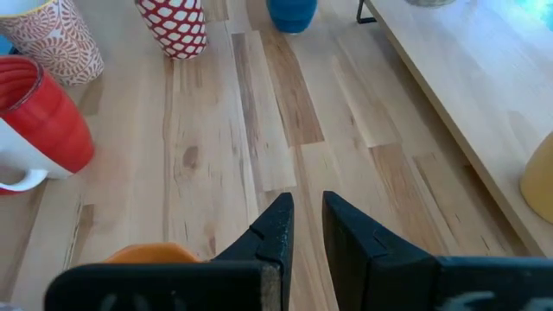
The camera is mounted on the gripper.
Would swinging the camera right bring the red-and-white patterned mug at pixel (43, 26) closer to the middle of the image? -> No.
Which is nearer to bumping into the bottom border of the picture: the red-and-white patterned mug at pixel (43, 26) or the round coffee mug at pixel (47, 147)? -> The round coffee mug.
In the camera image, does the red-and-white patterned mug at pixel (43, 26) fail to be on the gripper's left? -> No.
